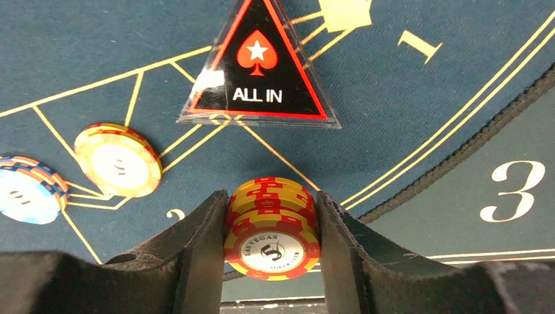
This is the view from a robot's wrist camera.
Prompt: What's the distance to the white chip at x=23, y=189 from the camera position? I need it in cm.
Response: 16.3 centimetres

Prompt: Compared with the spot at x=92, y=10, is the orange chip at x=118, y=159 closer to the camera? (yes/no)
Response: No

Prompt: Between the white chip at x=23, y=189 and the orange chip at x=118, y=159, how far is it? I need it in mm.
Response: 58 millimetres

